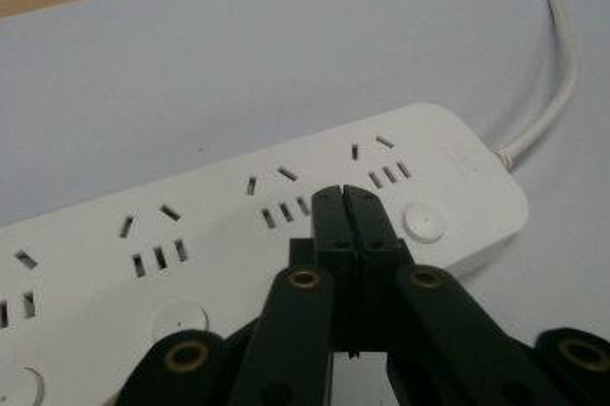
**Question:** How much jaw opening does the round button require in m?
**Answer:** About 0.014 m

